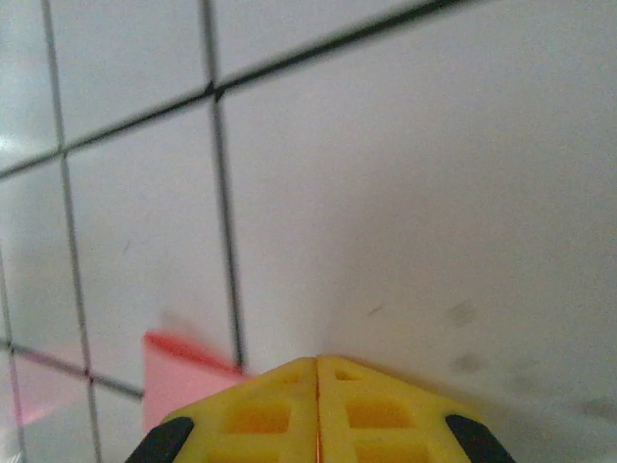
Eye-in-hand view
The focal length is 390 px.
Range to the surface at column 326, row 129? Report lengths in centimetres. 8.8 centimetres
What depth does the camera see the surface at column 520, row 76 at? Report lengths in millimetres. 65 millimetres
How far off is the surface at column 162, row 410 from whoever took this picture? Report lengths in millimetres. 133 millimetres
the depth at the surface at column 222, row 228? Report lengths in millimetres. 111 millimetres
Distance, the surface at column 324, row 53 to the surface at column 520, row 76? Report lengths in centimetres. 4.1 centimetres
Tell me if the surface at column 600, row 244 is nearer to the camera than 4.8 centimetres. no
